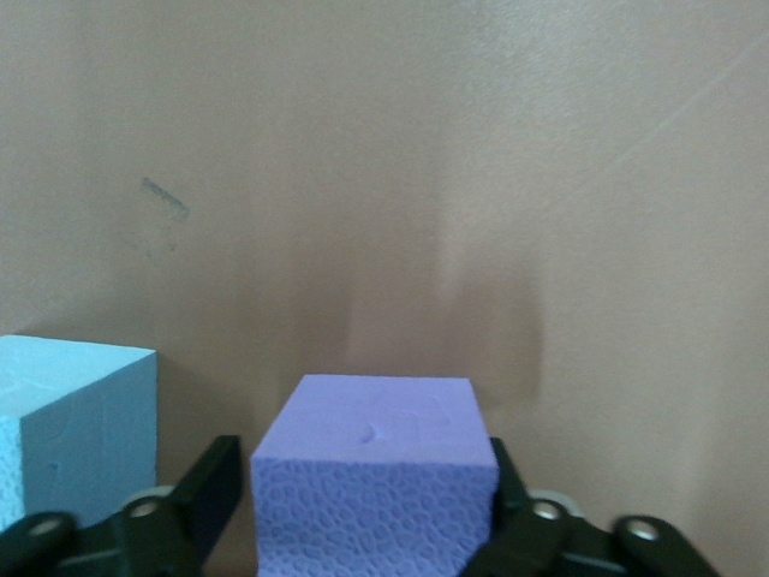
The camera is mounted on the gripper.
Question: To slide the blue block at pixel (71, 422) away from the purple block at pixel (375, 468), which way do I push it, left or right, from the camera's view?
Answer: left

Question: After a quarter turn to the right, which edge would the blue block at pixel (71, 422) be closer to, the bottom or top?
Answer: top

